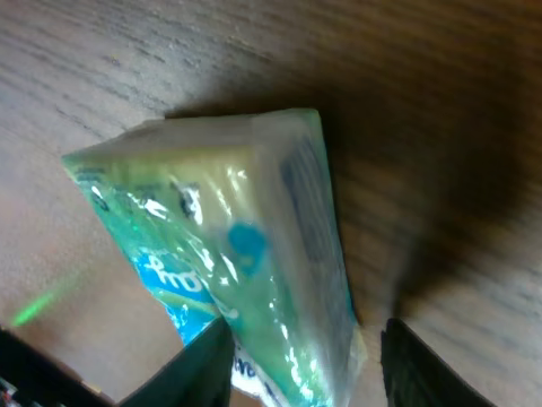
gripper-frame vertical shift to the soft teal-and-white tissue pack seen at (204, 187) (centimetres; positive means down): -4.6
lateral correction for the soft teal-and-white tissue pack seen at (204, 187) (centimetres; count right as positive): -1.8
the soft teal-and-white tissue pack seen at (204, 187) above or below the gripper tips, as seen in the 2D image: above
